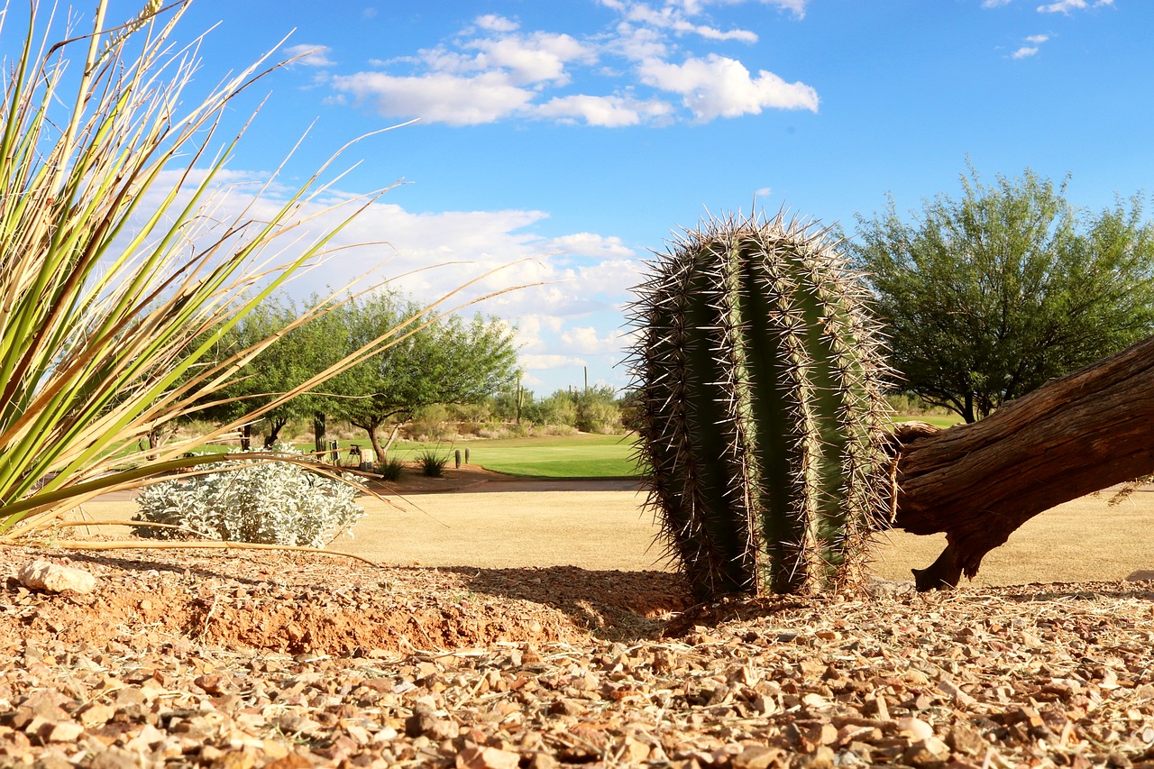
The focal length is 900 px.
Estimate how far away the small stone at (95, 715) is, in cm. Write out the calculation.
Edges: (77, 719), (114, 710)
Real size ≈ 8.5 cm
Apparent size = √((114 − 77)² + (719 − 710)²) = 38 px
Depth = focal length × real size ÷ apparent size = 900 × 8.5 ÷ 38 = 201.3 cm
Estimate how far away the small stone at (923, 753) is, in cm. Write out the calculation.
Edges: (903, 761), (948, 747)
Real size ≈ 9.8 cm
Apparent size = √((948 − 903)² + (761 − 747)²) = 47 px
Depth = focal length × real size ÷ apparent size = 900 × 9.8 ÷ 47 = 187.7 cm
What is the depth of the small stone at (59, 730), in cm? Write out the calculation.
Edges: (41, 732), (83, 732)
Real size ≈ 8.7 cm
Apparent size = 83 − 41 = 42 px
Depth = focal length × real size ÷ apparent size = 900 × 8.7 ÷ 42 = 186.4 cm
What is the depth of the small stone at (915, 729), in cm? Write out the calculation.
Edges: (898, 729), (933, 729)
Real size ≈ 7.8 cm
Apparent size = 933 − 898 = 35 px
Depth = focal length × real size ÷ apparent size = 900 × 7.8 ÷ 35 = 200.6 cm
